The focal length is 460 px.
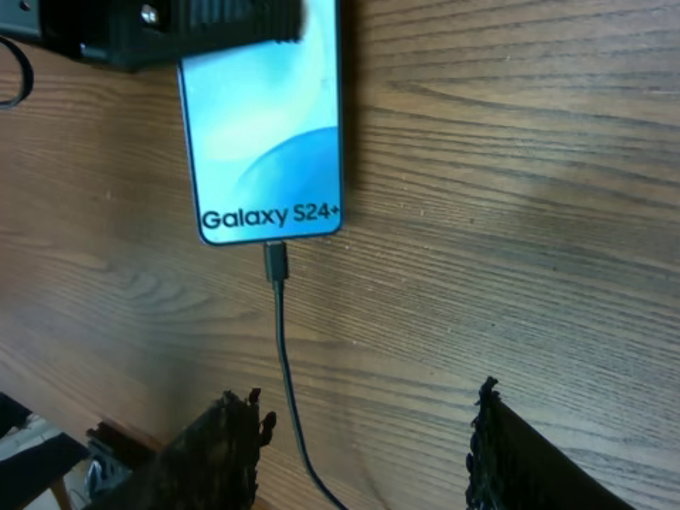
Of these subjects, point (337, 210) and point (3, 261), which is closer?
point (337, 210)

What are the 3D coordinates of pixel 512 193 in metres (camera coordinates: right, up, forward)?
(0.087, 0.031, 0.225)

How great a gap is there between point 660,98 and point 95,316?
50.0cm

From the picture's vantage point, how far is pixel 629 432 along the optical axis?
0.734 ft

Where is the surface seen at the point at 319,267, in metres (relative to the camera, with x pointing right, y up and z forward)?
(-0.013, -0.008, 0.305)

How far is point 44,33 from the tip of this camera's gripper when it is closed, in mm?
169

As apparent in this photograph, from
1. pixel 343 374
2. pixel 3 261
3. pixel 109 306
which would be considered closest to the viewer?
pixel 343 374

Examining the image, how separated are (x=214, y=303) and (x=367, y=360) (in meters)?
0.140

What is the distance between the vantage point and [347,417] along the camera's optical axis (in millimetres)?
327

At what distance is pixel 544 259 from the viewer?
0.225 metres

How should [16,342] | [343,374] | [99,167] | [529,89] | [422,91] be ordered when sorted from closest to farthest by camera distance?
[529,89], [422,91], [343,374], [99,167], [16,342]

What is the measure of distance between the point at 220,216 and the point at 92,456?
417mm

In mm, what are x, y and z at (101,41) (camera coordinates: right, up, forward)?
(-93, 83, 184)

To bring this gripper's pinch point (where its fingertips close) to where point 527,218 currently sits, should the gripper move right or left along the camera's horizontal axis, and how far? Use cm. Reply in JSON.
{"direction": "right", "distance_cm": 8.8}

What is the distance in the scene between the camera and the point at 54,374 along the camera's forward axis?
56.9 centimetres

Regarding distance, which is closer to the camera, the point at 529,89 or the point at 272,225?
the point at 529,89

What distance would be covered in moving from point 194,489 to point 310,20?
205 mm

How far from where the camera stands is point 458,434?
0.919ft

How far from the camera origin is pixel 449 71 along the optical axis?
0.227m

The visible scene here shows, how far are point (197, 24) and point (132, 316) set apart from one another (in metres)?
0.323

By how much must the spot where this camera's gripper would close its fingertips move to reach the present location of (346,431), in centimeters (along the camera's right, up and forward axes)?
(-0.1, -9.3, 23.7)

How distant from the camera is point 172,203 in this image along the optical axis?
36.9cm

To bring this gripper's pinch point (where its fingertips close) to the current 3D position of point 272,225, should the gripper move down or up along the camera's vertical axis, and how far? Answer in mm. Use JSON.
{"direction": "up", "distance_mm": 49}

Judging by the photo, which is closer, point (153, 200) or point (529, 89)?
point (529, 89)

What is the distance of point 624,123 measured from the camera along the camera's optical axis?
7.54 inches

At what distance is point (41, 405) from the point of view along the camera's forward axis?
0.615m

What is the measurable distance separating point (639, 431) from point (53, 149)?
50.8 cm
